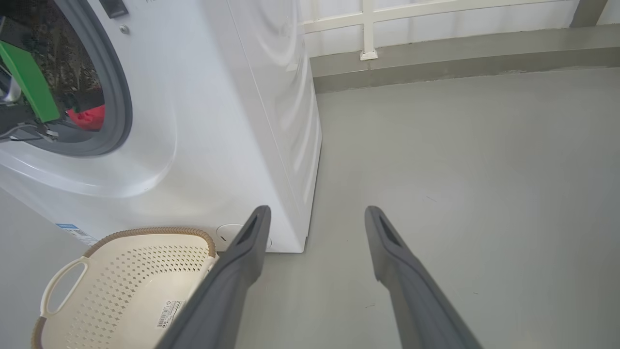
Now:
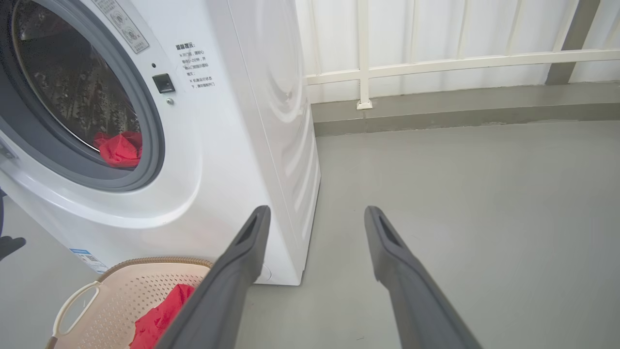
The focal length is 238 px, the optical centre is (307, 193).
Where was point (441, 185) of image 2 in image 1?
[455, 141]
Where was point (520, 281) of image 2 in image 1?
[543, 242]
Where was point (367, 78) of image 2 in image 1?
[371, 23]
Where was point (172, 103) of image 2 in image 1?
[127, 31]
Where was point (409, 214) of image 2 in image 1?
[420, 173]
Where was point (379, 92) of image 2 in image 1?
[385, 41]
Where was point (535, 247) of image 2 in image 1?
[559, 205]
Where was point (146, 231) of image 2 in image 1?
[128, 200]
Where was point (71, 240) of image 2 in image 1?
[53, 214]
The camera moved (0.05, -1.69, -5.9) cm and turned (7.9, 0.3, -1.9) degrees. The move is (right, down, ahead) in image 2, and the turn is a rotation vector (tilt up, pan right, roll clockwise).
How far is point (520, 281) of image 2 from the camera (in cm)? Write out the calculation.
Match in image 1: (543, 242)
Lens distortion: too large to triangulate
Depth by eye ~ 48.8 cm
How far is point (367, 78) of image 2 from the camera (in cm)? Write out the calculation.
Match in image 1: (371, 23)
Lens distortion: small
Without the rotation = (371, 23) rotated by (-7.9, -0.3, 1.9) degrees = (369, 70)
Parallax in y = 70 - 78 = -8 px, too small to triangulate
Depth by eye ~ 110.5 cm
